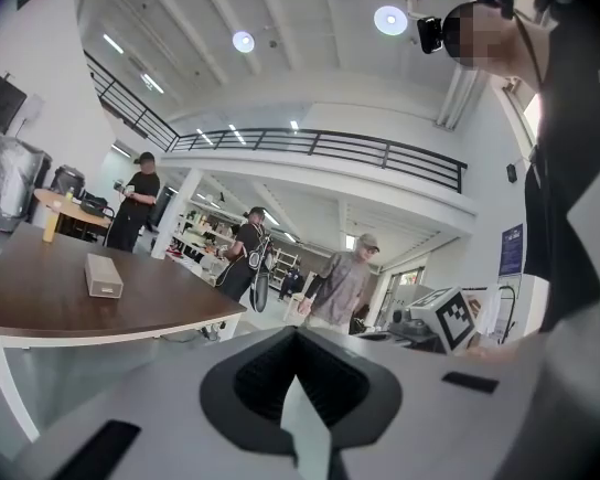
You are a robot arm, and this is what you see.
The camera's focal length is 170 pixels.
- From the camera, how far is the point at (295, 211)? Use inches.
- 185.0 inches
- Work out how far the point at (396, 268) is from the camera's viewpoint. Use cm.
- 517.5 centimeters
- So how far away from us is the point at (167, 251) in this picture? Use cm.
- 301.5 centimeters
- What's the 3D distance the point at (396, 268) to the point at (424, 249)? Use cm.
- 238.9 centimeters
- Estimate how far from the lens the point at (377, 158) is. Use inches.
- 97.8 inches
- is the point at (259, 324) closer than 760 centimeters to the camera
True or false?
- true
